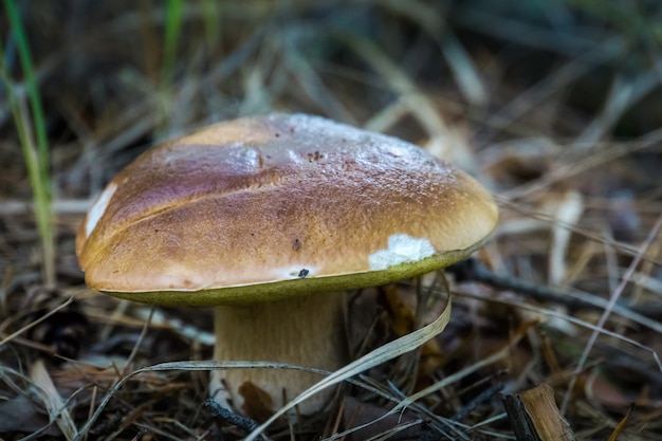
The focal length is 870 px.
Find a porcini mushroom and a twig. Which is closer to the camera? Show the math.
Porcini mushroom: at (276, 238), depth ≈ 23.1 cm
Twig: at (231, 417), depth ≈ 25.4 cm
Comparison: 23.1 < 25.4
Closer to the camera: porcini mushroom
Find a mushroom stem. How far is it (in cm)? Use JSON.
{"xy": [279, 345], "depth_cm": 27.9}
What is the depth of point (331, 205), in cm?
23.9
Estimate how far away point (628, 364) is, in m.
0.340
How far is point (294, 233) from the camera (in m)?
0.232
